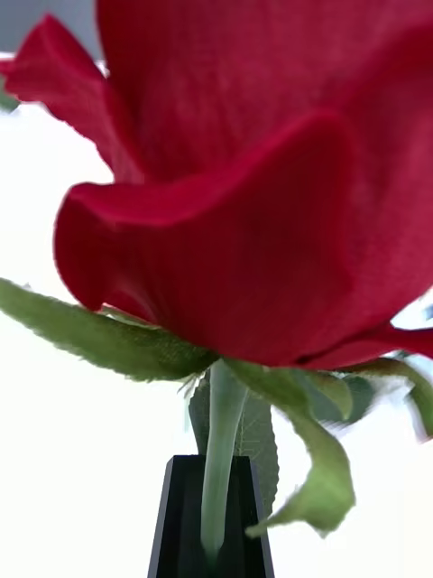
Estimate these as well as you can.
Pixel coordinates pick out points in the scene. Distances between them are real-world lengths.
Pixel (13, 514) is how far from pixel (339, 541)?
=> 26.2 cm
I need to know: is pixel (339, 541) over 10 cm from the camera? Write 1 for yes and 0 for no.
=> 1
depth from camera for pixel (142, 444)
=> 27.0 cm
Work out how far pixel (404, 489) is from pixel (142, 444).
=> 27.4 cm
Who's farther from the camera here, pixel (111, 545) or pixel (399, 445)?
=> pixel (399, 445)
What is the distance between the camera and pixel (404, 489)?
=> 35.4 cm
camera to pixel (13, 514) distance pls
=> 22.3 cm
